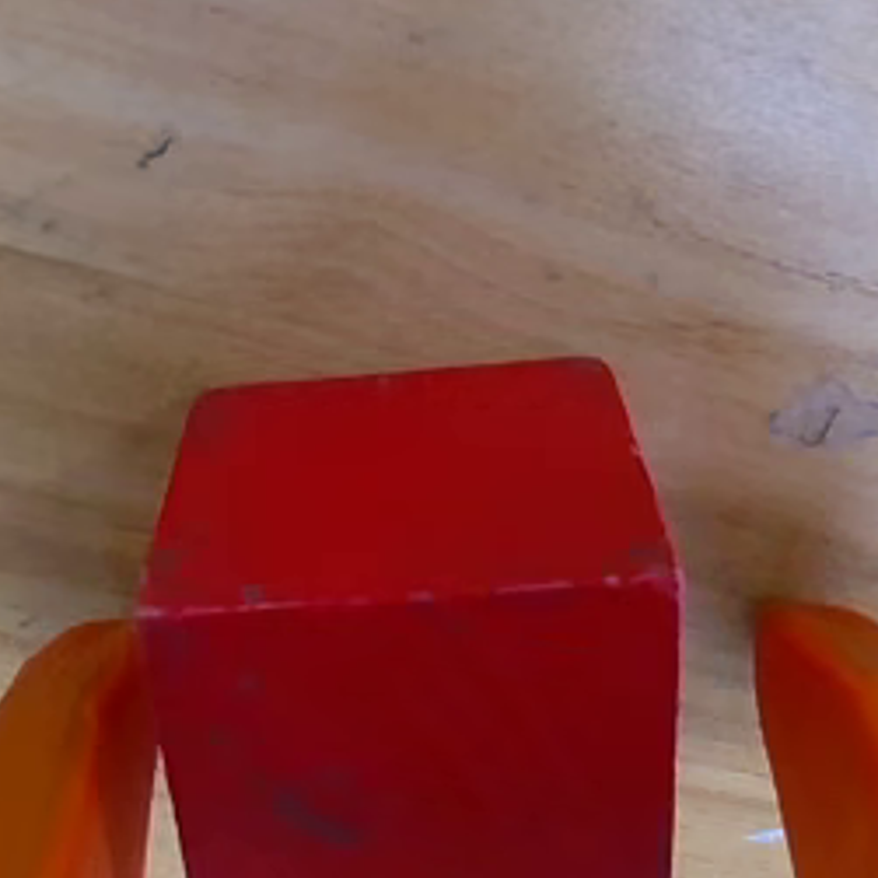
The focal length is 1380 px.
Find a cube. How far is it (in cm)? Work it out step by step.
Position in the image: (414, 666)
Edge pixels: (153, 687), (681, 659)
Size in pixels = sqrt((681 - 153)^2 + (687 - 659)^2) = 529 px
True size: about 3.8 cm
Depth = focal length * true size / size in pixels = 1380 * 3.8 / 529 = 9.9 cm
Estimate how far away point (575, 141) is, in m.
0.121
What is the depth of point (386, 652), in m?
0.100
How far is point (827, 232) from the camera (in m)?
0.125
